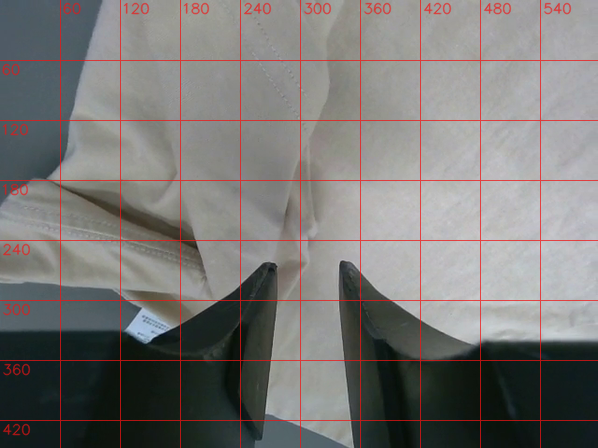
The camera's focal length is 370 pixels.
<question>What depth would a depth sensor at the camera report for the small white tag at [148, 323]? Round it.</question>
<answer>about 9 inches</answer>
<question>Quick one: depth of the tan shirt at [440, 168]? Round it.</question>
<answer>about 7 inches</answer>
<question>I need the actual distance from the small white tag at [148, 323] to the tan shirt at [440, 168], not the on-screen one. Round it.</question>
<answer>about 8 inches</answer>
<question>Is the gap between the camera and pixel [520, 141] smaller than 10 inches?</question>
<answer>yes</answer>
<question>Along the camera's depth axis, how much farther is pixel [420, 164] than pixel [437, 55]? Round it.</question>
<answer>about 1 inch</answer>
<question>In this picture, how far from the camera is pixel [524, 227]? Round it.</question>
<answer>about 7 inches</answer>
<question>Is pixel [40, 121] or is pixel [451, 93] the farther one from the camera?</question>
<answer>pixel [40, 121]</answer>
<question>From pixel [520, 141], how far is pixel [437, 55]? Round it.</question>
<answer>about 2 inches</answer>
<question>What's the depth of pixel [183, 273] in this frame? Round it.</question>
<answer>about 8 inches</answer>
